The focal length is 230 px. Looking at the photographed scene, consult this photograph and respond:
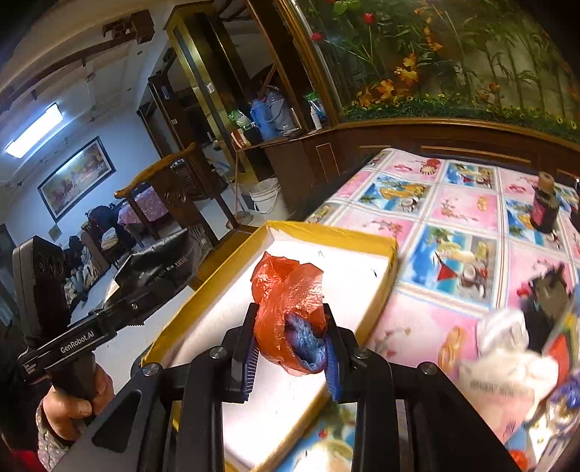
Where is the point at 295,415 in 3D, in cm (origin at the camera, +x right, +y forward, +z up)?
(0.7, 17.2, -17.6)

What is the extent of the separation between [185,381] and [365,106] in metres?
1.53

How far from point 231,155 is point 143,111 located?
3.33 metres

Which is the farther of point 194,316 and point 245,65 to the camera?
point 245,65

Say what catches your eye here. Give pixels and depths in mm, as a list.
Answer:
- yellow-rimmed tray (328, 230): 335 mm
- orange bag (290, 301): 105 mm

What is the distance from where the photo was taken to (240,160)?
2.21 meters

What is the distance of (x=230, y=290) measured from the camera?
1.174 ft

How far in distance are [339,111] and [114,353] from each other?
2.91 m

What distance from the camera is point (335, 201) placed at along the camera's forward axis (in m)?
0.46

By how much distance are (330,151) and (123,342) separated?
8.408 ft

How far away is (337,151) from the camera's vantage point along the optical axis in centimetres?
149.0

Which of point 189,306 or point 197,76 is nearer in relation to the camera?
point 189,306

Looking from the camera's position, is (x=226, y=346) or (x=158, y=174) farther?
(x=158, y=174)

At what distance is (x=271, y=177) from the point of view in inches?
88.31

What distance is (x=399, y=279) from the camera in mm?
270

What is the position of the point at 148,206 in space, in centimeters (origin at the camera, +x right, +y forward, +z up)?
(-226.2, 309.7, 50.1)

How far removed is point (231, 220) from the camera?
1.18 metres

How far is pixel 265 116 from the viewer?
5.170ft
